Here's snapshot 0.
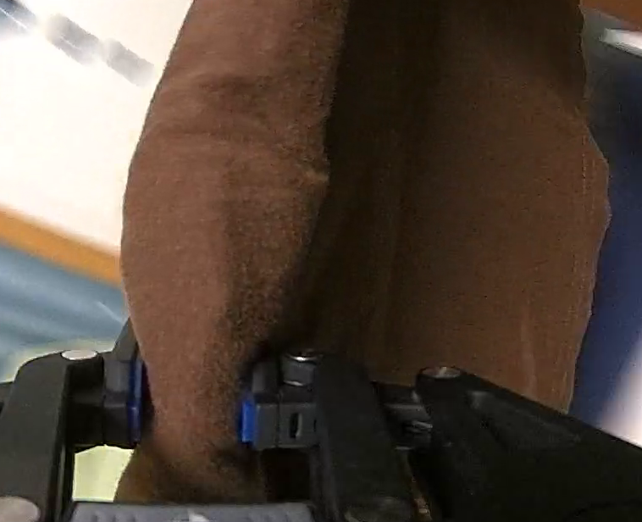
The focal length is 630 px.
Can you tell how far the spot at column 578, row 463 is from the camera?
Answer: 3 inches.
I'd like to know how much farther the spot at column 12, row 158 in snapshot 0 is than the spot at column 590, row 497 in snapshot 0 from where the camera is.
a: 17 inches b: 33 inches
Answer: a: 17 inches
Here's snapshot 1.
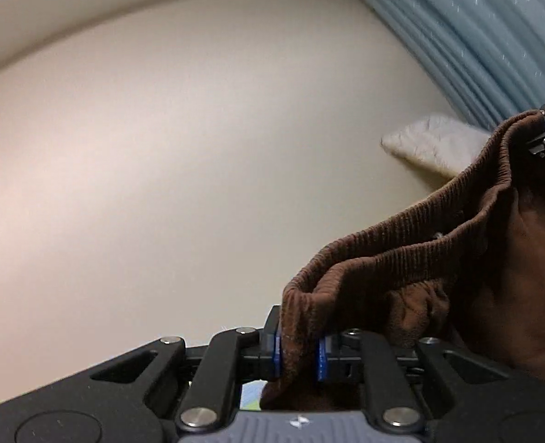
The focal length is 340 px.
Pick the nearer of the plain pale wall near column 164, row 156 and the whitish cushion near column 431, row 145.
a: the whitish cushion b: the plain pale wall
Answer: b: the plain pale wall
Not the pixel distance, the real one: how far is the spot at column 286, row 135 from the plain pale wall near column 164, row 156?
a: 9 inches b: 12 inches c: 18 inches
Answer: c: 18 inches
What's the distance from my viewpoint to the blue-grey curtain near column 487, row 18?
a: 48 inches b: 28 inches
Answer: a: 48 inches
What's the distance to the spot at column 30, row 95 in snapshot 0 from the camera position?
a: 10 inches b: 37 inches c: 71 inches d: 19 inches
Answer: d: 19 inches
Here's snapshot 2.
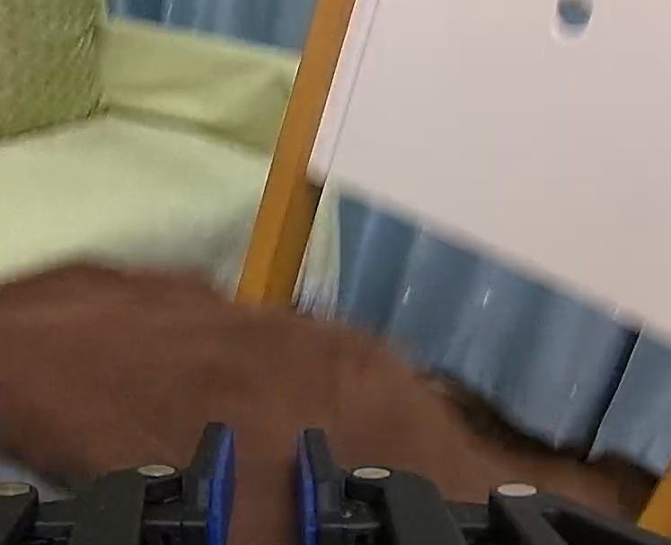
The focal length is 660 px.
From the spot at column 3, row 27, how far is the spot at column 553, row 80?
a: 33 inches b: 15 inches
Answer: a: 33 inches
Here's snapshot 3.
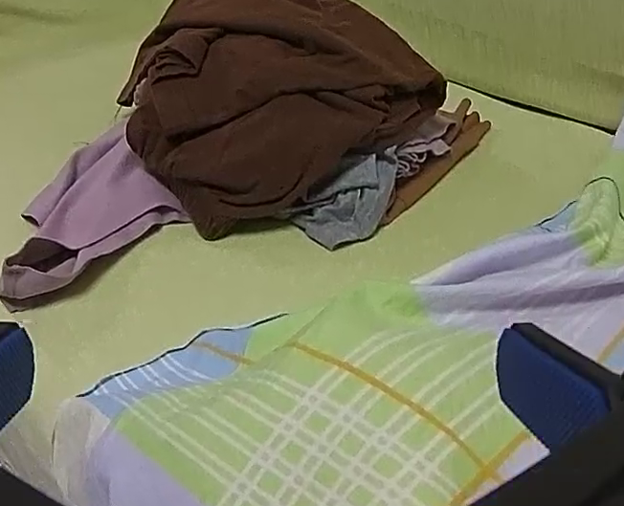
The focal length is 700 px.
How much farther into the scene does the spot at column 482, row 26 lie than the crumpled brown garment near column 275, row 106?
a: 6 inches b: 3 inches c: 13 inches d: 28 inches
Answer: a: 6 inches
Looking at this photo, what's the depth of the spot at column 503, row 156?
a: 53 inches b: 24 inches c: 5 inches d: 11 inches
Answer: b: 24 inches
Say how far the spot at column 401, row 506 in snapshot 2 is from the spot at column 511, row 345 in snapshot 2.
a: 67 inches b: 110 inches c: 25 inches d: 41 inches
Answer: d: 41 inches
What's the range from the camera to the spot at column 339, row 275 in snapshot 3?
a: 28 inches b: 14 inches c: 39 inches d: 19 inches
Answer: d: 19 inches
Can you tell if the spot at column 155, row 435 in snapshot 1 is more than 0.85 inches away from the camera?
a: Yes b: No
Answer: a: Yes
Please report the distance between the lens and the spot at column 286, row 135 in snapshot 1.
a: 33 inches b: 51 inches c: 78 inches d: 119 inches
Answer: b: 51 inches
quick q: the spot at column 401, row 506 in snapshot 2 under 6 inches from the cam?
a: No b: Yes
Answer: b: Yes
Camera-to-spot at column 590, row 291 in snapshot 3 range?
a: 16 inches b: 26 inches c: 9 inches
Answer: a: 16 inches
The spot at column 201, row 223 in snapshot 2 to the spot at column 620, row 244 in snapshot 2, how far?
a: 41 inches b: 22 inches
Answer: b: 22 inches
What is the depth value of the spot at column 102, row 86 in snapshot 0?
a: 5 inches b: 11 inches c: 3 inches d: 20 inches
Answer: d: 20 inches
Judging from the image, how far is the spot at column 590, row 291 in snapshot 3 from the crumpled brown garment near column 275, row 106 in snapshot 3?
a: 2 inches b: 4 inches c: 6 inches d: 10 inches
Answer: d: 10 inches
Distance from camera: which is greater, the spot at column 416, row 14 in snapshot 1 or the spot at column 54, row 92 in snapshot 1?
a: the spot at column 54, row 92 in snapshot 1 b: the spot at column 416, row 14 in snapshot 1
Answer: b: the spot at column 416, row 14 in snapshot 1
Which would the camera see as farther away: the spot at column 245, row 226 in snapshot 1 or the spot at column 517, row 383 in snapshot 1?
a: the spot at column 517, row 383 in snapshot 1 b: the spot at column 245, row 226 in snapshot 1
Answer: b: the spot at column 245, row 226 in snapshot 1
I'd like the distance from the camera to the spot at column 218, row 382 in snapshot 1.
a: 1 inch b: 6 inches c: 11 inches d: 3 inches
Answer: d: 3 inches
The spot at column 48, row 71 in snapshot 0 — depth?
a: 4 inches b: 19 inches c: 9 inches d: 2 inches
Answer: b: 19 inches
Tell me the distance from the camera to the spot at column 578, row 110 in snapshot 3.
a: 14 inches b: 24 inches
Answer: b: 24 inches
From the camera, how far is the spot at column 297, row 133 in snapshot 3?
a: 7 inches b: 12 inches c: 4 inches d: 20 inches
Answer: d: 20 inches
